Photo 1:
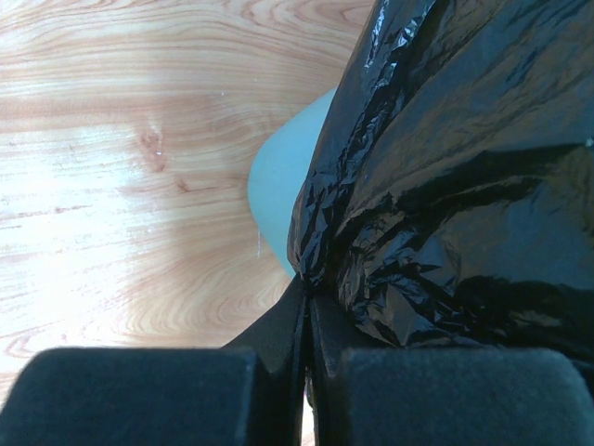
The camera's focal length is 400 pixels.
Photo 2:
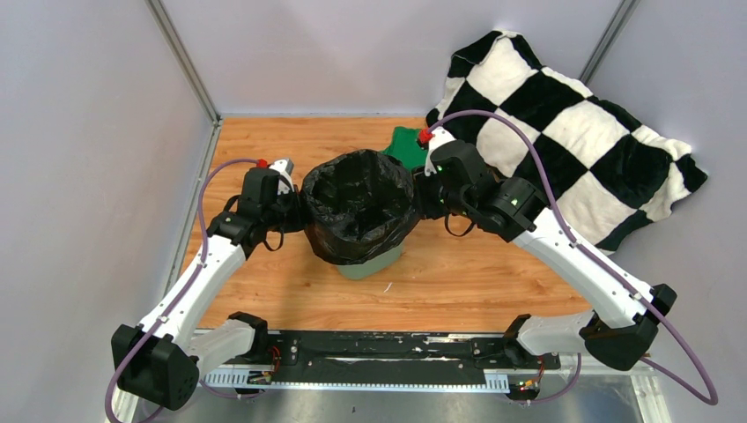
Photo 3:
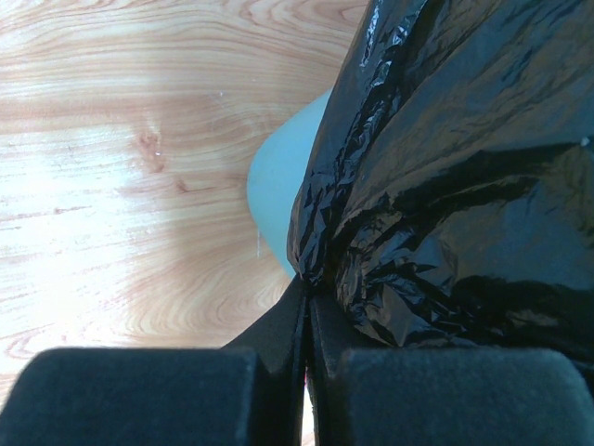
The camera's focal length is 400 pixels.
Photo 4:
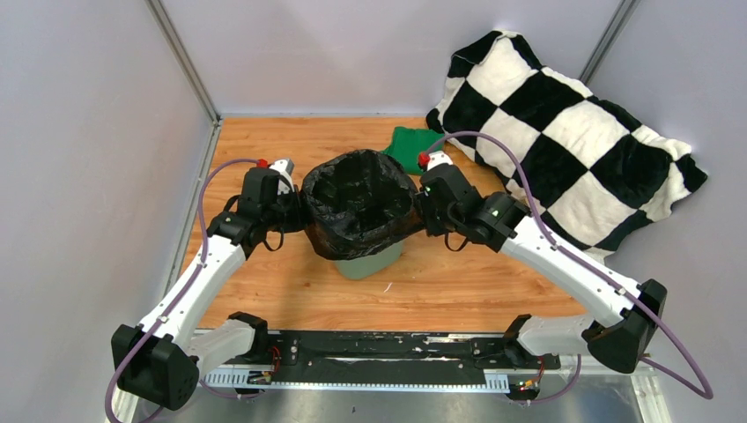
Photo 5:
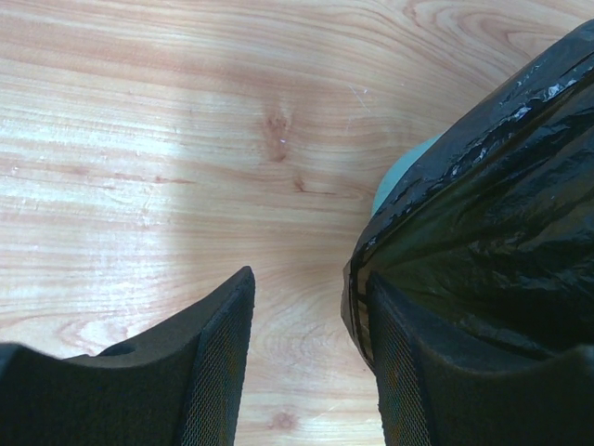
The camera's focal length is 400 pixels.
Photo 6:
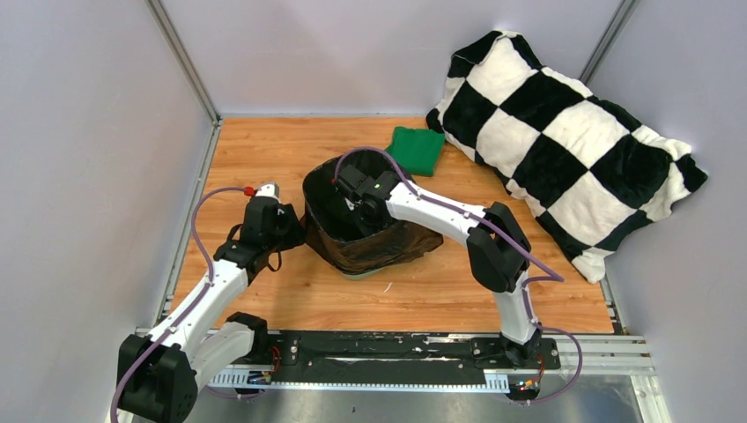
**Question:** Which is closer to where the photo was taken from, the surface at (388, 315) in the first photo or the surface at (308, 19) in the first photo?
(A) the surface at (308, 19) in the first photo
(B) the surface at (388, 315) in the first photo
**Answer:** (B) the surface at (388, 315) in the first photo

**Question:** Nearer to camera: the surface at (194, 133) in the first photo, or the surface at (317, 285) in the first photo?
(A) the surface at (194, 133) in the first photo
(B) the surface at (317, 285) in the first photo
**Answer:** (B) the surface at (317, 285) in the first photo

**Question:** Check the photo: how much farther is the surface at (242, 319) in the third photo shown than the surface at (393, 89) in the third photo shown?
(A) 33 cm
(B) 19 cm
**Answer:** (B) 19 cm

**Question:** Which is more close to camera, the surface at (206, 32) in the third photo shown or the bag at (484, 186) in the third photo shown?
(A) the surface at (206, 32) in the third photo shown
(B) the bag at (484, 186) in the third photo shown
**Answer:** (B) the bag at (484, 186) in the third photo shown

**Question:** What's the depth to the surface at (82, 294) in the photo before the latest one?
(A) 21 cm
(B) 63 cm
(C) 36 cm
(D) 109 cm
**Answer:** (A) 21 cm

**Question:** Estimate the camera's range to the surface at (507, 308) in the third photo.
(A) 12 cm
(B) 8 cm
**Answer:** (B) 8 cm

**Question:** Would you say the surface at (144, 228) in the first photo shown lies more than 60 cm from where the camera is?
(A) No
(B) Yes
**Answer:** (A) No

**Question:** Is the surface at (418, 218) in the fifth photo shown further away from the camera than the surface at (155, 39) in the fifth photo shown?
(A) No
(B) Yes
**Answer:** (A) No

